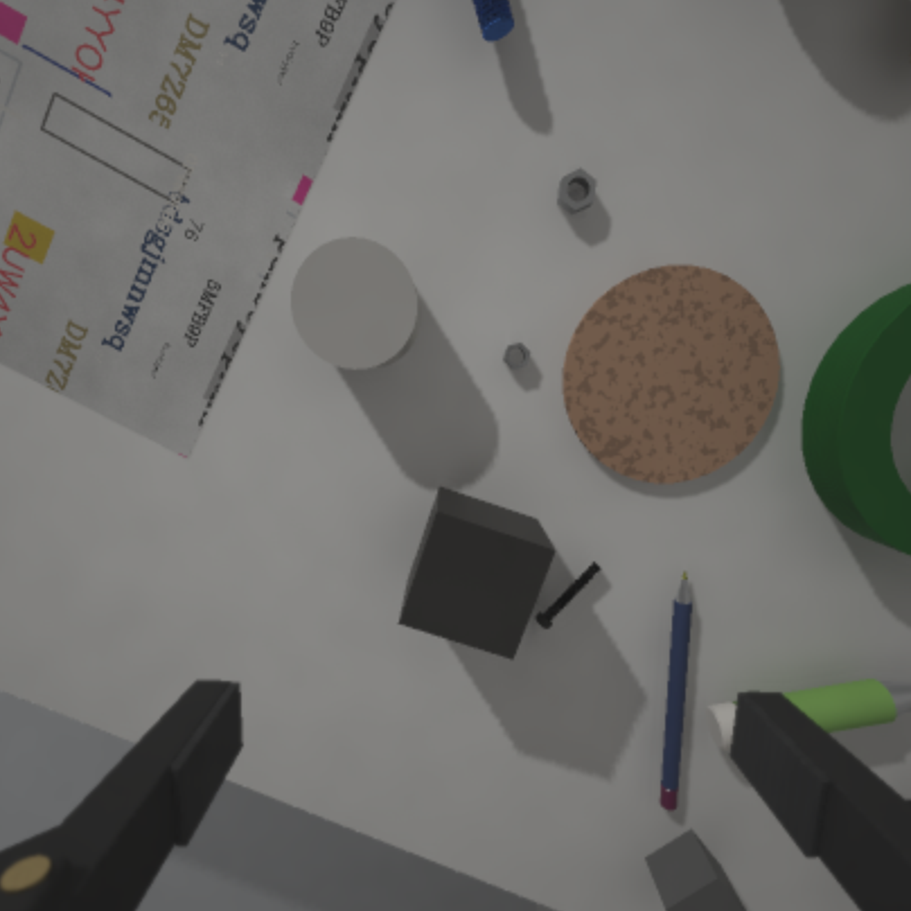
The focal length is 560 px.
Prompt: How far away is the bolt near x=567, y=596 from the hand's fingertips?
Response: 13.6cm.

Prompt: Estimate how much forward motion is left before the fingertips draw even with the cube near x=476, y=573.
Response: 8.8cm.

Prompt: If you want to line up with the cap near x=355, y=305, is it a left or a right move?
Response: Left.

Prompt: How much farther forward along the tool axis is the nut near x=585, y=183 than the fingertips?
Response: 12.6cm.

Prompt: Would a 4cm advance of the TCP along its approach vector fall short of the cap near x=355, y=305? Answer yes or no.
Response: Yes.

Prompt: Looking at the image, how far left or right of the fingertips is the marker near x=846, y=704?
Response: Right by 16.3cm.

